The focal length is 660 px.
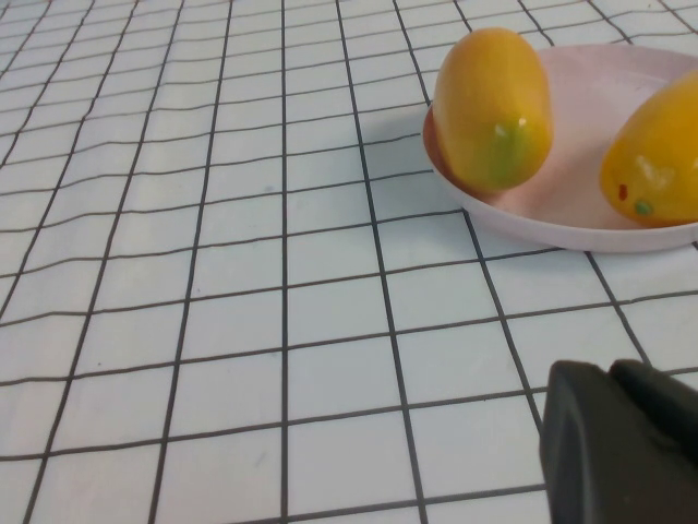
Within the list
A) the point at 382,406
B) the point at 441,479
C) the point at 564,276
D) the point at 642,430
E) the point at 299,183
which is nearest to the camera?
the point at 642,430

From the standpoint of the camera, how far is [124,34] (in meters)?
0.640

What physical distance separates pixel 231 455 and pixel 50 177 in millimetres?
281

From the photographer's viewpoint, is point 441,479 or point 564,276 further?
point 564,276

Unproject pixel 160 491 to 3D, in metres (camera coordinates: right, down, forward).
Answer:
(-0.071, 0.085, 0.256)

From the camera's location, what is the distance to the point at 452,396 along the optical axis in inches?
10.51

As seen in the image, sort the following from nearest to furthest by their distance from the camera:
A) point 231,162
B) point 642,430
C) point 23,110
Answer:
point 642,430, point 231,162, point 23,110

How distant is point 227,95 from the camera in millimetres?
506

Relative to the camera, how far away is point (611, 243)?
300mm

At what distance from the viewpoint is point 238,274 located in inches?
13.59

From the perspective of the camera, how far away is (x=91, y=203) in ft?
1.372

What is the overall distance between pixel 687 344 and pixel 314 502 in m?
0.162

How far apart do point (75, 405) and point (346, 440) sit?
12.5 cm

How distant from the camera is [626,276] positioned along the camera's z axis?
0.301 m

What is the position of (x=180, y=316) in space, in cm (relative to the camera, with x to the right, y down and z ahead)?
(-8.2, 2.2, 32.8)

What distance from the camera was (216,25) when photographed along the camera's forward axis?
0.620 m

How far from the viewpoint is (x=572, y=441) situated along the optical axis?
94 mm

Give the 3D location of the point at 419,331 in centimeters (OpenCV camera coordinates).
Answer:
(3.3, 2.7, 29.6)

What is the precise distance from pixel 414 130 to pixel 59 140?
26.5cm

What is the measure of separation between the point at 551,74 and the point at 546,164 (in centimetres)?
9.1

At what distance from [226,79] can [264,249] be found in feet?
0.748

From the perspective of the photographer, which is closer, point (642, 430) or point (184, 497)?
point (642, 430)

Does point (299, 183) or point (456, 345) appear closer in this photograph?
point (456, 345)
